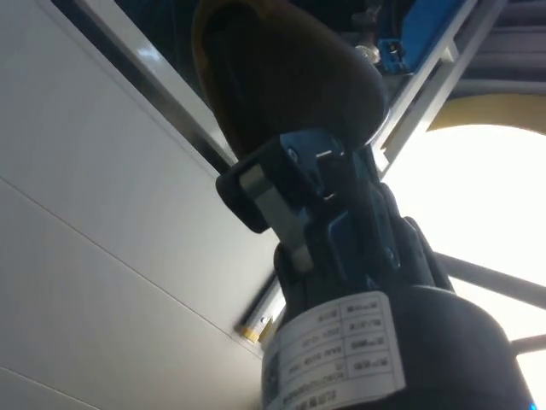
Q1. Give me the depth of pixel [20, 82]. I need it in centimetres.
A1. 113.6 centimetres

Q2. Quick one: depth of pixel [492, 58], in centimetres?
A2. 302.2 centimetres

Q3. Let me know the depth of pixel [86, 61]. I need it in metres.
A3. 1.245 metres

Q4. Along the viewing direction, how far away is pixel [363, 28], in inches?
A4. 99.4 inches

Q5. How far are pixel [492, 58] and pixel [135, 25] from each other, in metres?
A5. 2.155 metres

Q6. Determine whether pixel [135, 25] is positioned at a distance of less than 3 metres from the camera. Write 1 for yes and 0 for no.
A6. 1

